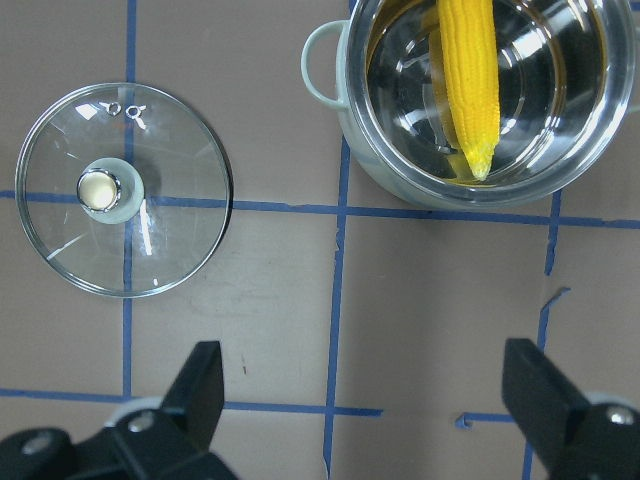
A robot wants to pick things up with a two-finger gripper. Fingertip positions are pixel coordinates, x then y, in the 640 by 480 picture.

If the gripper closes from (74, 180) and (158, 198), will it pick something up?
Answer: Yes

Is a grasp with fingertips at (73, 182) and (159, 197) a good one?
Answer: Yes

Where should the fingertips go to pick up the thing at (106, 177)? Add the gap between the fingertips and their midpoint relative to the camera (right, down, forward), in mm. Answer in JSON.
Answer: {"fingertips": [[91, 153], [122, 228]], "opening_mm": 82, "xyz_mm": [-228, -48, 482]}

